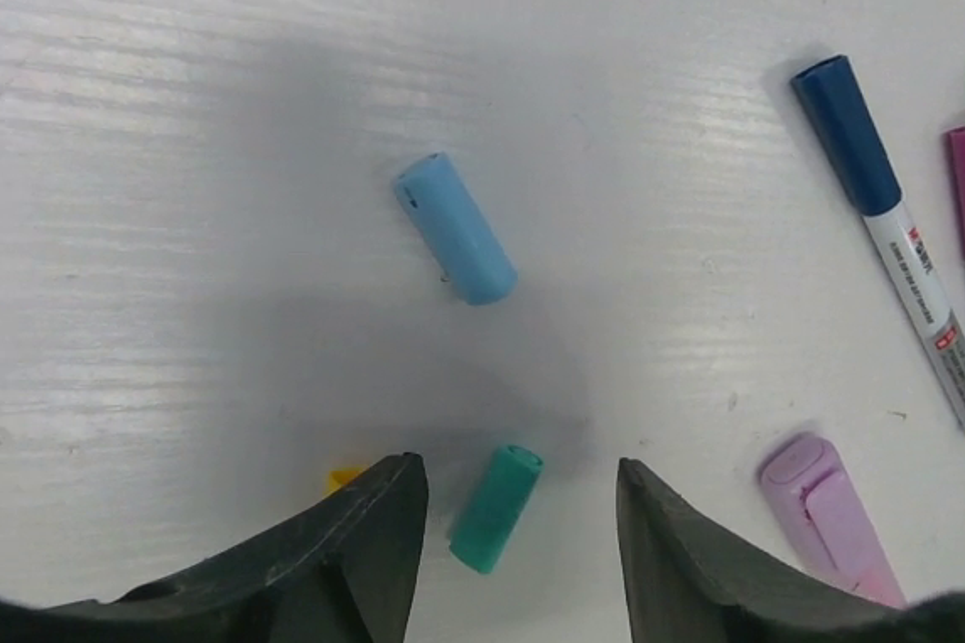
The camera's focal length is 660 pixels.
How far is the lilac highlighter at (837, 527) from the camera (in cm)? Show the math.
Actual size ≈ 2.3 cm
Endpoints: (795, 549), (866, 513)
Size in the image = sqrt((866 - 795)^2 + (549 - 513)^2) = 80 px
Depth = focal length * actual size / size in the image = 660 * 2.3 / 80 = 19.0 cm
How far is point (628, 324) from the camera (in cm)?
16.2
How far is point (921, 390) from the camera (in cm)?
20.4
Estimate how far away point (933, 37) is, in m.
0.161
